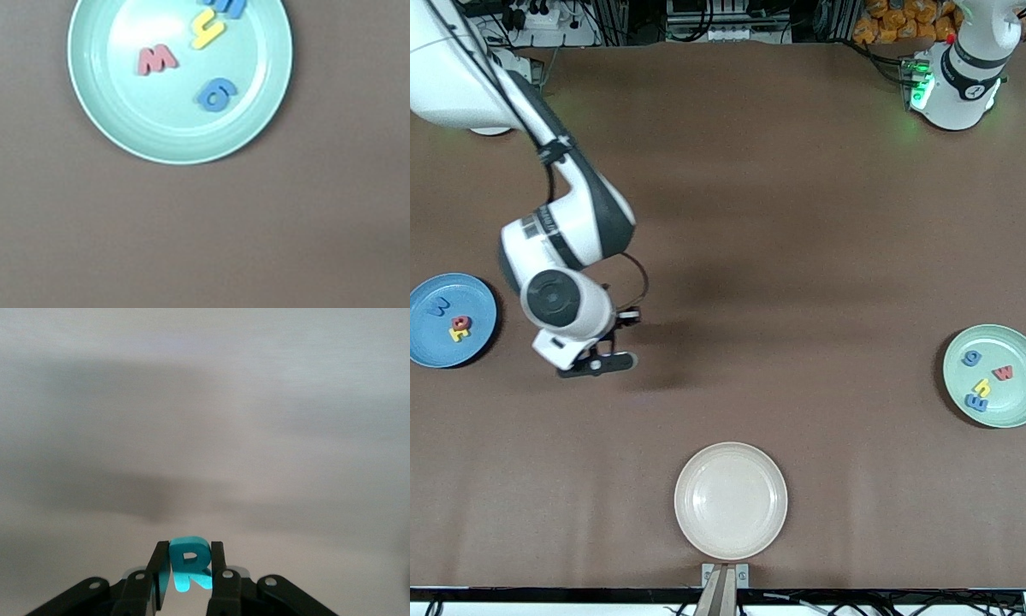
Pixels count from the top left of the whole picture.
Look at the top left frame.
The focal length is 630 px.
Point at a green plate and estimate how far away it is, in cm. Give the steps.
Location: (109, 91)
Opposite edges: (67, 51), (292, 51)
Size in the image = 292 - 67 = 225 px
Actual size ≈ 20.0 cm
Distance from the camera = focal length × actual size / size in the image = 630 × 20.0 / 225 = 56.0 cm
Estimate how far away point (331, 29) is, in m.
0.576
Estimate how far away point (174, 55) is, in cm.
57.7
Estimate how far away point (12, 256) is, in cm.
61.3
